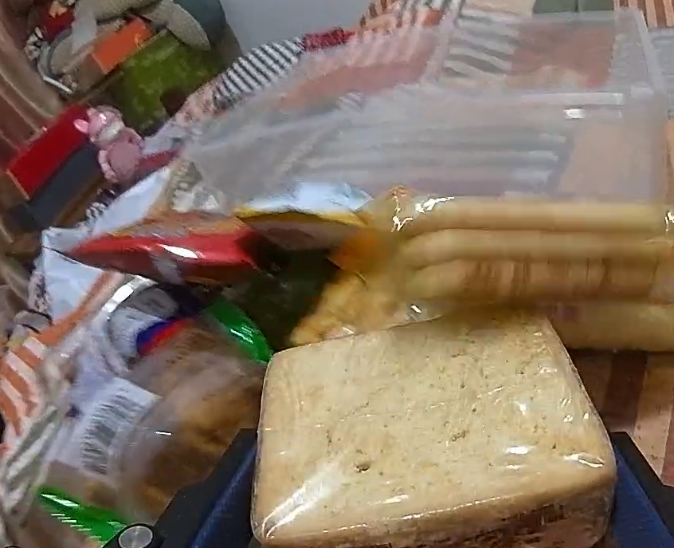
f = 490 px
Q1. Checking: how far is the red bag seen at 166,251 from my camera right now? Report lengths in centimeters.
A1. 18.2

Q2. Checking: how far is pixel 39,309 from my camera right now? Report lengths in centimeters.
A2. 79.1

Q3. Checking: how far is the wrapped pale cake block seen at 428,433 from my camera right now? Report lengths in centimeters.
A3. 9.4

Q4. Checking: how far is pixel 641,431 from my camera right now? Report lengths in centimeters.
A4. 12.5

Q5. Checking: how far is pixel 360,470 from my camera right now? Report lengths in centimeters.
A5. 9.3

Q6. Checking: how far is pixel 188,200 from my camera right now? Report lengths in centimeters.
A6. 38.6

